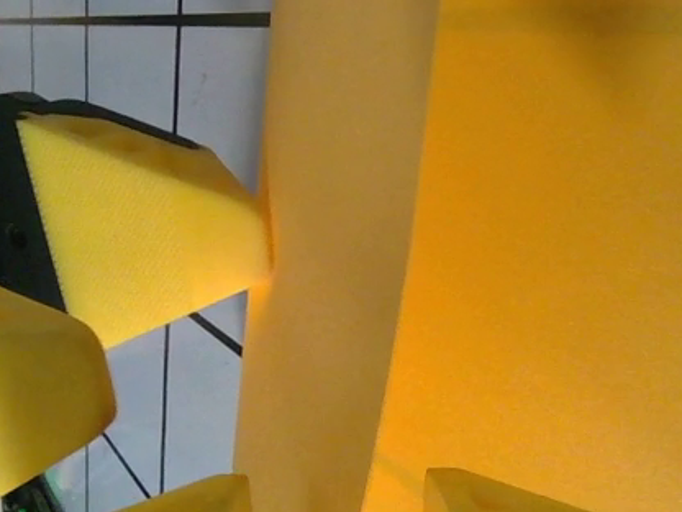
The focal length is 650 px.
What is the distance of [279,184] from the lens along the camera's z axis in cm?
12.8

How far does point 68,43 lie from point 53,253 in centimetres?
21.8

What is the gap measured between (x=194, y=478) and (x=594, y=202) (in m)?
0.193

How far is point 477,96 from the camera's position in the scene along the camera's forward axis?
124 mm

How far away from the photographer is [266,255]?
13.1 cm

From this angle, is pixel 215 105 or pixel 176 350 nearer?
pixel 215 105

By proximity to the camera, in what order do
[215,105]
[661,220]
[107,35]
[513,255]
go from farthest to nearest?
[107,35]
[215,105]
[513,255]
[661,220]

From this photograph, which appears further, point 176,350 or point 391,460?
point 176,350

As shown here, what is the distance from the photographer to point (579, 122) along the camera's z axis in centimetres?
10.9

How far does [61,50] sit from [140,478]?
0.217 meters

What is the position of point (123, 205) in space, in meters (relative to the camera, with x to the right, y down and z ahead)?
(-0.045, -0.010, 0.133)

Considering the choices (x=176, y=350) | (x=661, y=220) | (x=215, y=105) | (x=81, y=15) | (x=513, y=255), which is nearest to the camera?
(x=661, y=220)

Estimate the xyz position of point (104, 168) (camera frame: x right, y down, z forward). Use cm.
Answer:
(-4.9, -1.8, 13.2)

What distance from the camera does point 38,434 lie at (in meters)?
0.077

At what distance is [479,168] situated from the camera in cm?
12.6

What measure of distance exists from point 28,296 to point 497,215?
4.25 inches

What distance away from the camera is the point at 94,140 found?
0.441 ft

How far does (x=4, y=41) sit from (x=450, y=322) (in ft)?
1.362

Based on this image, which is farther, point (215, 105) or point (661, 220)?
point (215, 105)

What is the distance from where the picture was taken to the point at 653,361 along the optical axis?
0.102 metres

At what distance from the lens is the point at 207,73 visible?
209 mm

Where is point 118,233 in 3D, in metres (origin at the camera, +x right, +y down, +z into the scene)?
(-0.047, -0.005, 0.136)
